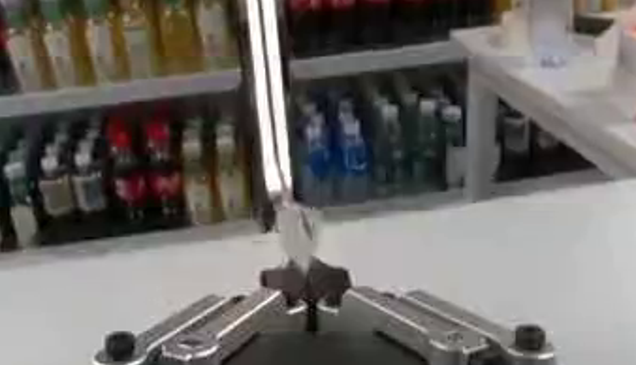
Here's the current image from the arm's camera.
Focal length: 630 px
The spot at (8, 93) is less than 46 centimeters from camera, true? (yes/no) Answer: no
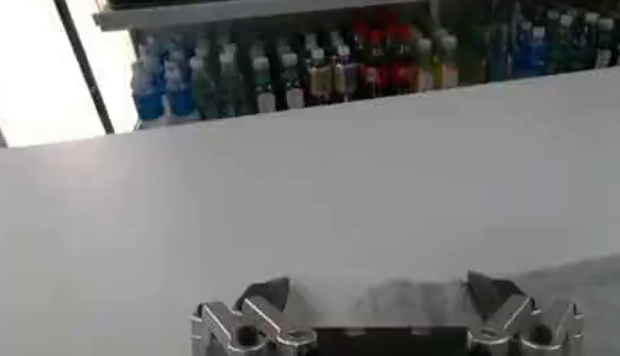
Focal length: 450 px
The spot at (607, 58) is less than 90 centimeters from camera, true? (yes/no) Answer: no
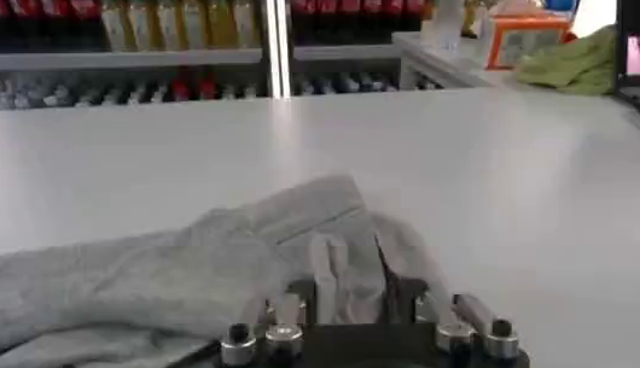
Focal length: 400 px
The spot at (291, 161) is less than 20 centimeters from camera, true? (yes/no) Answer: no
